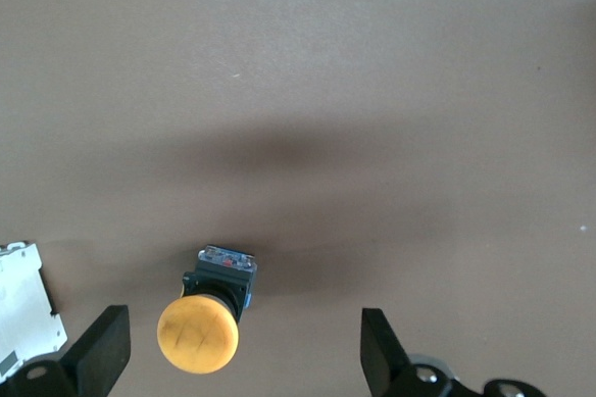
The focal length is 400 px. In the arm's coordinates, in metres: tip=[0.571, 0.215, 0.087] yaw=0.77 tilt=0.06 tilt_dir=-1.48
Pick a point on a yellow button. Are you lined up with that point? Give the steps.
Yellow button: pixel (196, 329)
Going straight down, the gripper lands at: (262, 243)
Offset right in the image ≈ -0.026 m
Offset up in the image ≈ -0.014 m
Image right, in the arm's axes = (cos(yaw), sin(yaw)) = (cos(0.77), sin(0.77)) = (0.718, 0.696)
Image up, in the arm's axes = (-sin(yaw), cos(yaw)) = (-0.696, 0.718)
Move = offset right * image right + offset up * image up = -0.026 * (0.718, 0.696) + (-0.014) * (-0.696, 0.718) = (-0.009, -0.028) m
Goal = tip + move = (0.571, 0.215) + (-0.009, -0.028) = (0.562, 0.187) m
Length of the move = sqrt((-0.009)^2 + (-0.028)^2) = 0.029 m
Lined up (within 0.02 m)? 0.029 >= 0.02, so no
